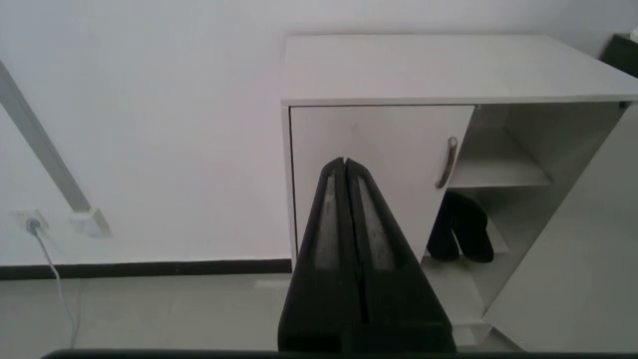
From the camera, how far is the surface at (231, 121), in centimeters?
~70.9 cm
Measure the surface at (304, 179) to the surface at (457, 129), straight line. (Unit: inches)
~8.5 in
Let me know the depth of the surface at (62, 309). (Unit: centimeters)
~97.6 cm
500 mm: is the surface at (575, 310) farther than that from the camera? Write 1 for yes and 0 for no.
1
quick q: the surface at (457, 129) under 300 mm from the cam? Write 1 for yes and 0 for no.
0
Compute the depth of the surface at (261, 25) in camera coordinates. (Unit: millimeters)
~590 mm
